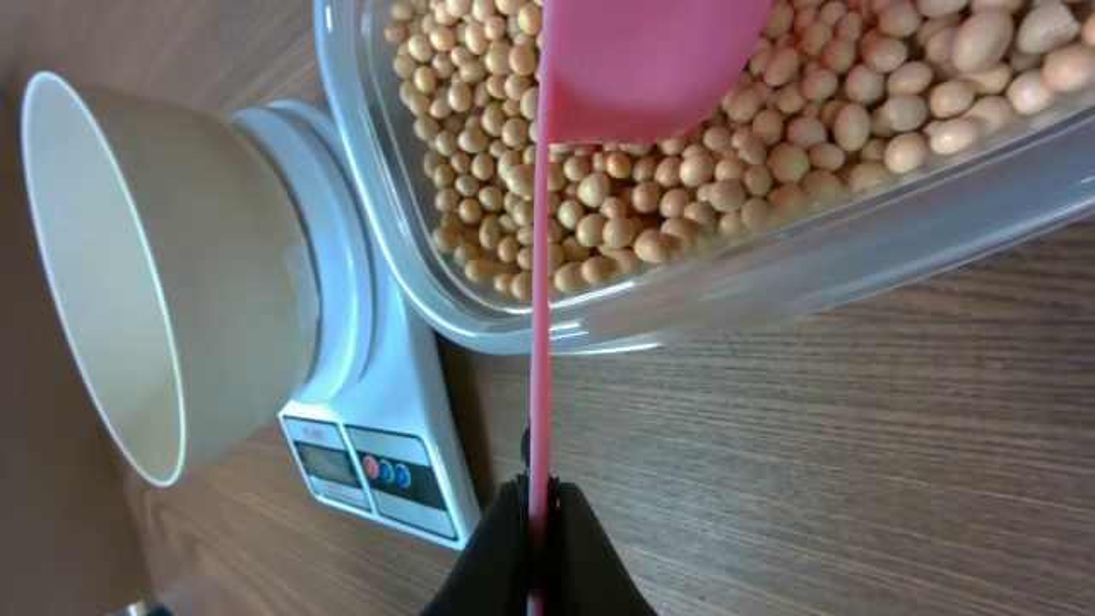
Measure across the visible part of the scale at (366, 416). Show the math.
Actual size: about 21.2 cm
Edges: (284, 101), (396, 527)
Size in pixels = sqrt((396 - 284)^2 + (527 - 101)^2) = 440 px
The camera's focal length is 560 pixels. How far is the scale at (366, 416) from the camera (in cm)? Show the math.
Depth = focal length * actual size / size in pixels = 560 * 21.2 / 440 = 27.0 cm
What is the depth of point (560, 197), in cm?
17.4
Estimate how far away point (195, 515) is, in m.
0.61
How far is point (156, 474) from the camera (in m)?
0.23
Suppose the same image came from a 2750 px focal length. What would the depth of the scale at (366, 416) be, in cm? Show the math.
Depth = focal length * actual size / size in pixels = 2750 * 21.2 / 440 = 132.5 cm
